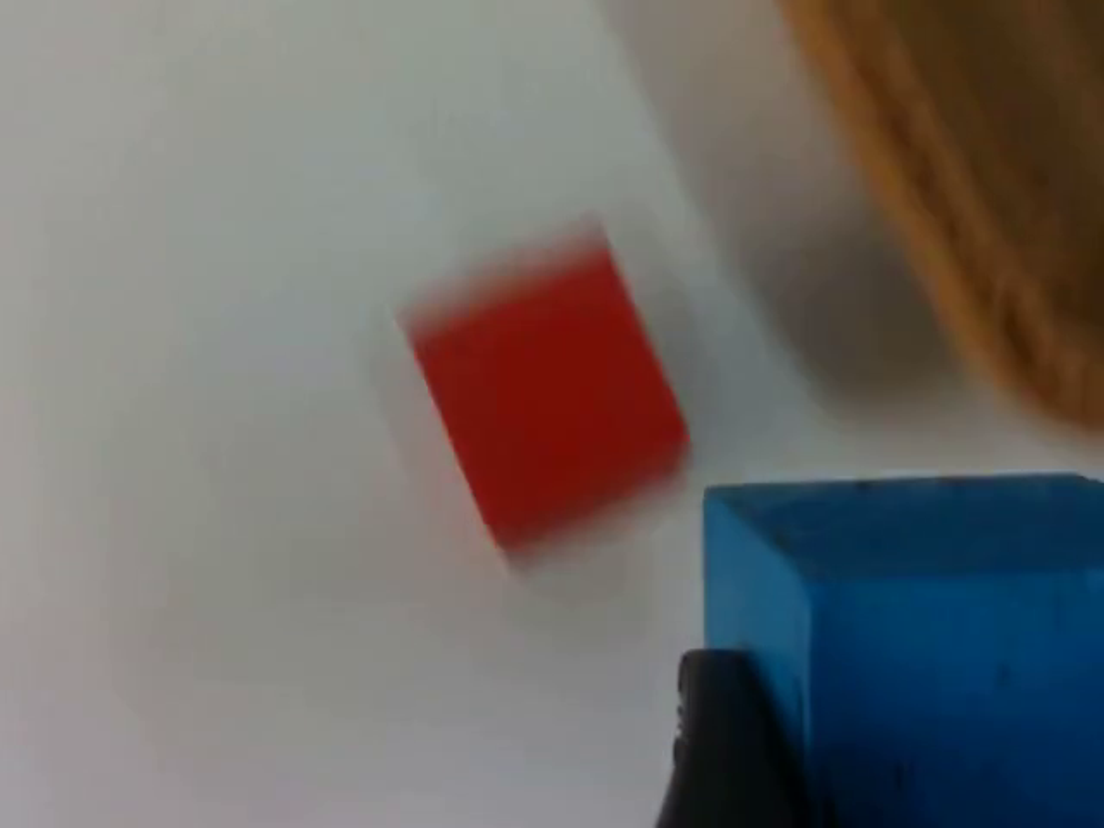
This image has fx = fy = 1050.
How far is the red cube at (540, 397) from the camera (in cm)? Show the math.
Real span ≈ 4.6 cm
Opposite edges: (448, 439), (653, 348)
Apparent span = sqrt((653 - 448)^2 + (439 - 348)^2) = 224 px
Depth = focal length * real span / apparent span = 1050 * 4.6 / 224 = 21.6 cm
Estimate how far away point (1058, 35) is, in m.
0.26
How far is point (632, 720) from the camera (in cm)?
25.7
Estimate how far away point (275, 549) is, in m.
0.27
